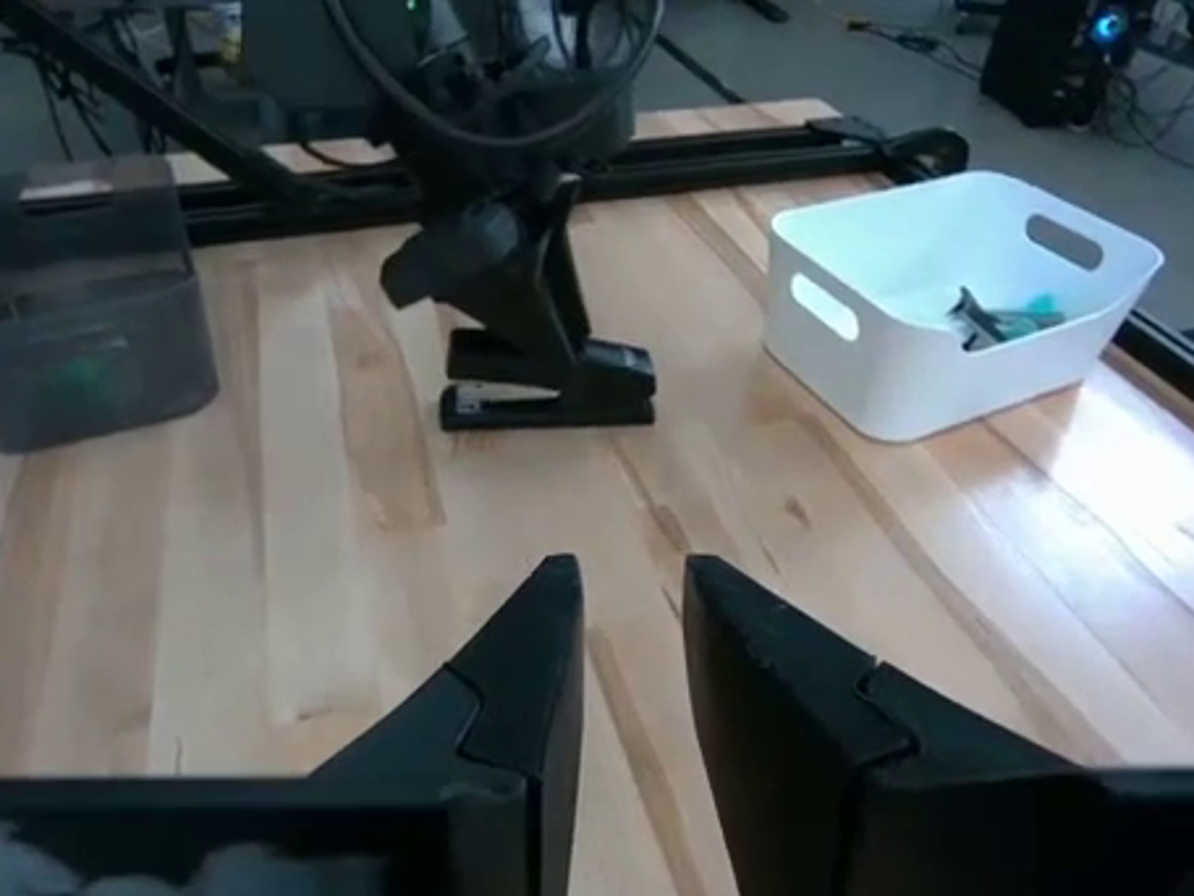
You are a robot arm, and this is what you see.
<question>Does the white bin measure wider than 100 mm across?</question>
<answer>yes</answer>
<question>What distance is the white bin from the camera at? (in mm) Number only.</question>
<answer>555</answer>
